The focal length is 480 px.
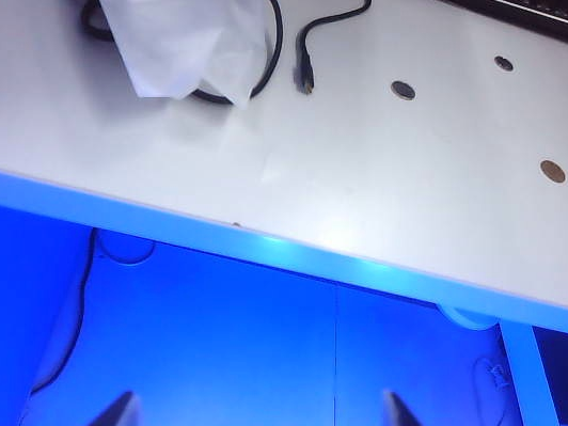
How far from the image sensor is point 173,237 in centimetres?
23.2

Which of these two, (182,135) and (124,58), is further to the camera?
(182,135)

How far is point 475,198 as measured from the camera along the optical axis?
30.1 centimetres

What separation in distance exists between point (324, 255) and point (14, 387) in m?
0.475

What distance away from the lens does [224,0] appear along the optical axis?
0.293m

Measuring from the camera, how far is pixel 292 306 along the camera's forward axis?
81.2 cm

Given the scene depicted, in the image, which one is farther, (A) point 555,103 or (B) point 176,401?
(B) point 176,401

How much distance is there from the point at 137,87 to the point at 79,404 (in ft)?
1.810

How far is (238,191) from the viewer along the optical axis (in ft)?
0.802

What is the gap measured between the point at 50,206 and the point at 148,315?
538 millimetres

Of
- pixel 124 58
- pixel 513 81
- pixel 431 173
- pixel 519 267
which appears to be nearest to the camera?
pixel 124 58

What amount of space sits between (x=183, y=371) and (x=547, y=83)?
0.580 meters

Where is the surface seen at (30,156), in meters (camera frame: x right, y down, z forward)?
(-0.111, -0.025, 0.219)

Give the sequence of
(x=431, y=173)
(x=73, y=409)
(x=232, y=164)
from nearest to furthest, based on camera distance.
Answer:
(x=232, y=164) < (x=431, y=173) < (x=73, y=409)

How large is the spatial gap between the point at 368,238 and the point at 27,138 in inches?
6.67

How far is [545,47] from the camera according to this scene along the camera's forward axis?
1.552 feet

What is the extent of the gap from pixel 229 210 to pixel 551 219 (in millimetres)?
218

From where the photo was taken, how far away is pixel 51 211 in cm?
22.2

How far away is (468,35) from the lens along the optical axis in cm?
43.2

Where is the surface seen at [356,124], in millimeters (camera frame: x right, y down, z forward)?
(46, -56, 305)

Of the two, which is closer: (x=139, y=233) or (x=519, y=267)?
(x=139, y=233)

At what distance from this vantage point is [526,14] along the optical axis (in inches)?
18.46

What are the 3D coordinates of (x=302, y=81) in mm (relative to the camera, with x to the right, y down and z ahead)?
(12, -84, 309)
